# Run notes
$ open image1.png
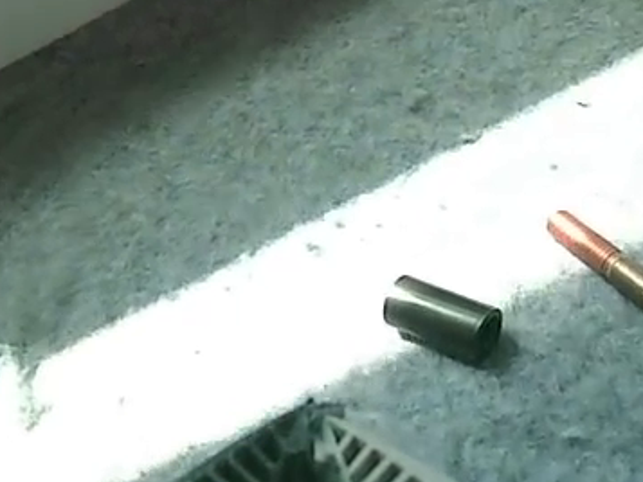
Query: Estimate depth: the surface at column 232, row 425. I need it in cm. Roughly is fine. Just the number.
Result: 27
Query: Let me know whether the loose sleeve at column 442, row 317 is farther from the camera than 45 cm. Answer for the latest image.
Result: No.
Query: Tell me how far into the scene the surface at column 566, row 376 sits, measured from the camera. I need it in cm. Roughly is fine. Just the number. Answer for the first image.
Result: 24
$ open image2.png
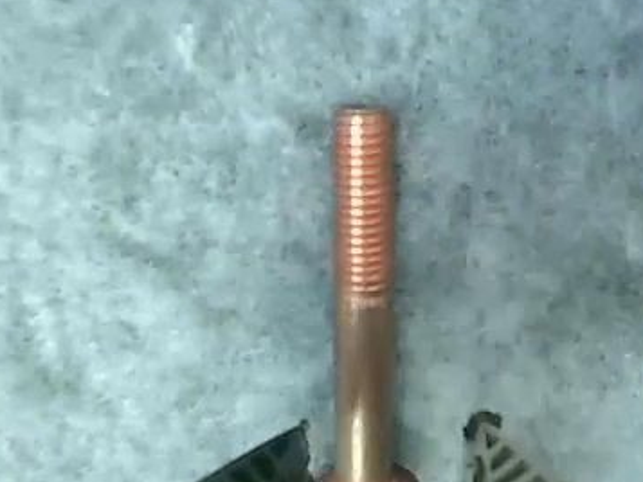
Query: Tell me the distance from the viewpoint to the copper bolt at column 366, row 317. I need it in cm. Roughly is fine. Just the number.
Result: 13
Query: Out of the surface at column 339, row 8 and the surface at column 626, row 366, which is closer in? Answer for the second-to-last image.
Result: surface at column 626, row 366
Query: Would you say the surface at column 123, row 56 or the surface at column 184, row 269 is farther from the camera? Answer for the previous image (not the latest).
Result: surface at column 123, row 56
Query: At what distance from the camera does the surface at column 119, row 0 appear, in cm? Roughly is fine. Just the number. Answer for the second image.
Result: 11
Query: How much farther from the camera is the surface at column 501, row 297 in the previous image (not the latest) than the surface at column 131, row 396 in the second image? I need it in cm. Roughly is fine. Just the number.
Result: 12
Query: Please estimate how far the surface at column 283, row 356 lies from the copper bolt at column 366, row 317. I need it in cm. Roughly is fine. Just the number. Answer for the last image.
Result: 2
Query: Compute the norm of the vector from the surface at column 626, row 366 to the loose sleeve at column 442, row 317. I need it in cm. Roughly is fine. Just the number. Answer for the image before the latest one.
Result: 6
